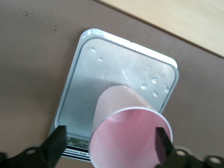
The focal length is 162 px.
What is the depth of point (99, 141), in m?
0.177
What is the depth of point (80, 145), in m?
0.248
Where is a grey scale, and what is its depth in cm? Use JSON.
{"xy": [107, 74], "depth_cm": 20.3}
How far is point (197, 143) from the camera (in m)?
0.313
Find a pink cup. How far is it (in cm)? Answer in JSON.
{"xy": [128, 141], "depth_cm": 19.3}
